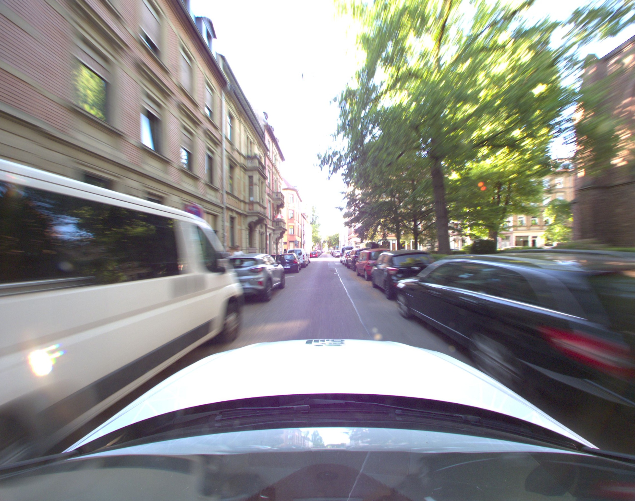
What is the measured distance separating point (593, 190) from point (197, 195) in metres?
23.7

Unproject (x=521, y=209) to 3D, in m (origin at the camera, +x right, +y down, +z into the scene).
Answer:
(25.94, -5.11, 30.81)

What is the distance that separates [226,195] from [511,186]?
3493cm

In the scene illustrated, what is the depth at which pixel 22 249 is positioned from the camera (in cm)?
140

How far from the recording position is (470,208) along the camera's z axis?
18.5m

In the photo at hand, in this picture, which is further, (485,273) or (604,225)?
(604,225)

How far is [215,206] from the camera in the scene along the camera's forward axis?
1369 cm

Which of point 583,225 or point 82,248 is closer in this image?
point 82,248

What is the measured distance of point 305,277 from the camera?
1373 centimetres

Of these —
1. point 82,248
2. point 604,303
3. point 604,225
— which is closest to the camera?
point 82,248

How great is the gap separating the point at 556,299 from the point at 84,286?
384 cm

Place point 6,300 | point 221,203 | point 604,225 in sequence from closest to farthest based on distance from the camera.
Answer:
point 6,300 → point 221,203 → point 604,225

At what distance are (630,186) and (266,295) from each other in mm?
21775

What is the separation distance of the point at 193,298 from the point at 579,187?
23.1 m

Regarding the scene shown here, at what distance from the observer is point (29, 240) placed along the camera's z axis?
146 centimetres

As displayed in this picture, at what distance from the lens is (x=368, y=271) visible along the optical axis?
39.3 feet

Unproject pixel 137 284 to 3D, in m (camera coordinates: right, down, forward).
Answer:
(-1.71, 0.32, 2.21)

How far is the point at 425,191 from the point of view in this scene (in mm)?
15708

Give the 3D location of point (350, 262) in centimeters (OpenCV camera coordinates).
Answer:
(230, 105, 1909)

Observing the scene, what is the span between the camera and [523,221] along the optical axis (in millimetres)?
44995

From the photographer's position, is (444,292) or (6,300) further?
(444,292)

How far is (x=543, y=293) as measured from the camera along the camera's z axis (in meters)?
2.30

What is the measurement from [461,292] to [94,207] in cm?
405
